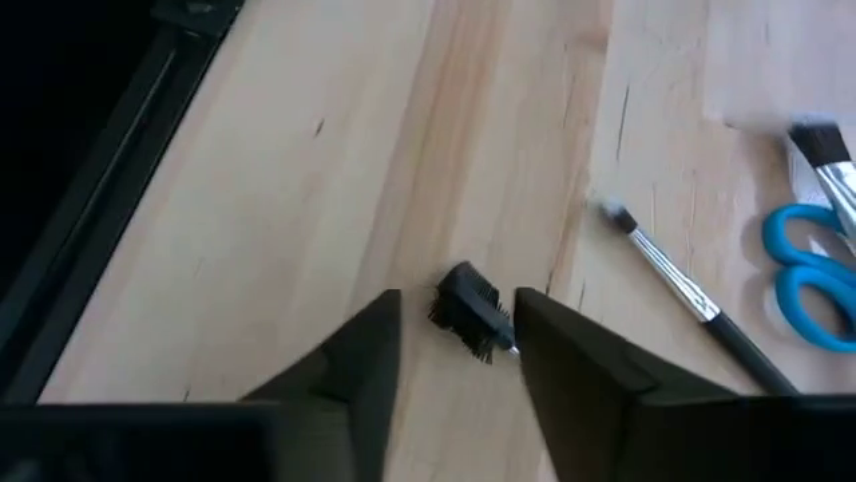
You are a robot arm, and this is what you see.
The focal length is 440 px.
Who's closer to the camera, the scissors at <812, 269> or the brush at <468, 313>?
the brush

The brush at <468, 313> — how wide is it in reality? (in centimeters) A rough figure will do.
2cm

What is the maximum extent of the brush at <468, 313>? (in centimeters) A rough figure will do.
3cm

